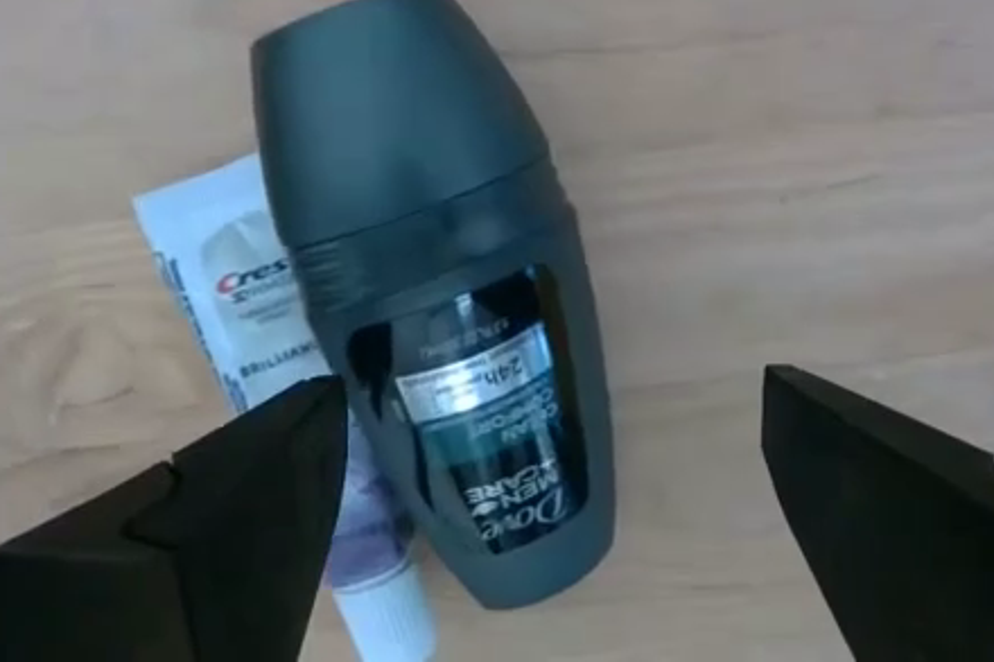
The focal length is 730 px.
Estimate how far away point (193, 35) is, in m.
0.14
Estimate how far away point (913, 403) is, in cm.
14.5
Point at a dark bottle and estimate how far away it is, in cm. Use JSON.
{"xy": [430, 279], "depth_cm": 11.1}
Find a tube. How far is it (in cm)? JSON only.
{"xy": [263, 337], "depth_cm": 14.0}
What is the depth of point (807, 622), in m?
0.15
